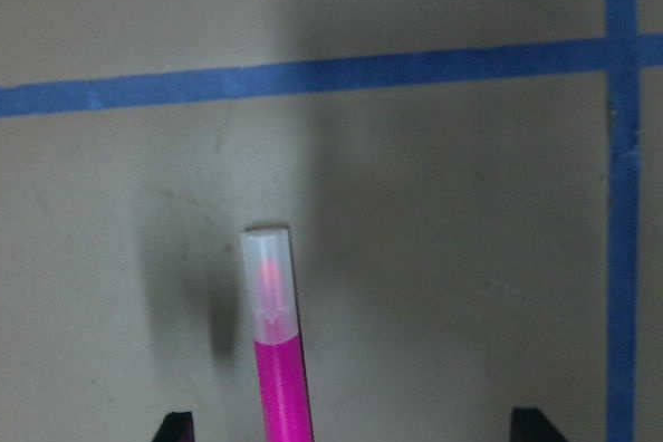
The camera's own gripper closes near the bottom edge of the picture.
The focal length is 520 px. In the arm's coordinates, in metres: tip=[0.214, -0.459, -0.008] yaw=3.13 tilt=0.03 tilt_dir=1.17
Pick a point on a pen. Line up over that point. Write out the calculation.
Pen: at (265, 246)
Going straight down, the gripper lands at: (347, 405)
Error right in the picture ≈ -0.025 m
Error up in the picture ≈ 0.055 m
Picture right, in the arm's axes = (cos(yaw), sin(yaw)) = (cos(3.13), sin(3.13)) = (-1.000, 0.012)
Picture up, in the arm's axes = (-sin(yaw), cos(yaw)) = (-0.012, -1.000)
Move = error right × picture right + error up × picture up = -0.025 × (-1.000, 0.012) + 0.055 × (-0.012, -1.000) = (0.024, -0.055) m
New position = tip + move = (0.214, -0.459) + (0.024, -0.055) = (0.238, -0.514) m
Distance to move = √(0.024² + (-0.055)²) = 0.060 m
Lined up before moving (within 0.02 m)? 0.060 ≥ 0.02, so no
